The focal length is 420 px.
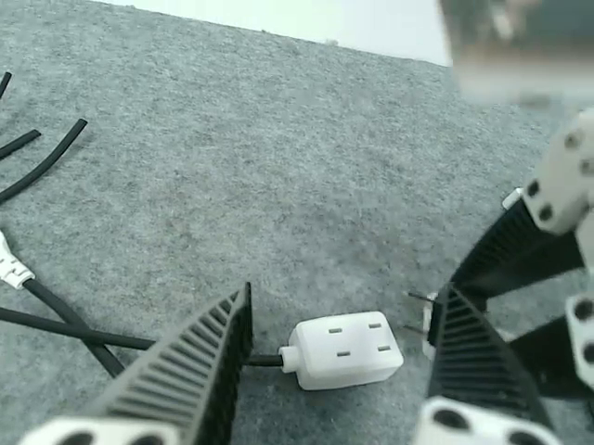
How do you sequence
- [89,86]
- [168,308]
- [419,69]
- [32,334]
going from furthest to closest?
[419,69], [89,86], [168,308], [32,334]

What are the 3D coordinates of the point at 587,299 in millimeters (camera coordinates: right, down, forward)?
(75, 20, 107)

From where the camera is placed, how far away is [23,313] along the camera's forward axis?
17.5 centimetres

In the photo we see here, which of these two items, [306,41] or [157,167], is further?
[306,41]

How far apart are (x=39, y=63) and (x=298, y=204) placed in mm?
210

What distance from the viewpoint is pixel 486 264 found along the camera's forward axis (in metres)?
0.154

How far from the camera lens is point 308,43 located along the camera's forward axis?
1.415ft

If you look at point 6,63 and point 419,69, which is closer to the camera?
point 6,63

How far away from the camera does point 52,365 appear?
0.172 meters

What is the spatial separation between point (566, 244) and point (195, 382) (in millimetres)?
113

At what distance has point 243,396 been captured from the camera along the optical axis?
18.5 centimetres

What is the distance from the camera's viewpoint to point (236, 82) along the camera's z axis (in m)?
0.350

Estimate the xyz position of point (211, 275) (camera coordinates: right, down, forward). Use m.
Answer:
(-0.044, 0.028, 0.221)

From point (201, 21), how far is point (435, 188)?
269mm

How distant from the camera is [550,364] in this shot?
0.378ft

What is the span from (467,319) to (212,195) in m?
0.183

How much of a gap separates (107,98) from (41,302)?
0.162m

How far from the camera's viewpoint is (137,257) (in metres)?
0.216

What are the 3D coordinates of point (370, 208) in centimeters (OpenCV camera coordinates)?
(5.3, -1.0, 29.2)

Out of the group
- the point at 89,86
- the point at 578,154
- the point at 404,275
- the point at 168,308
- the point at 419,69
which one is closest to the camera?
the point at 578,154

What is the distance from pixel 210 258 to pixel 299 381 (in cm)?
8.1

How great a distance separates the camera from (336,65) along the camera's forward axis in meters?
0.416

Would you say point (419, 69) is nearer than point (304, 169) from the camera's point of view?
No
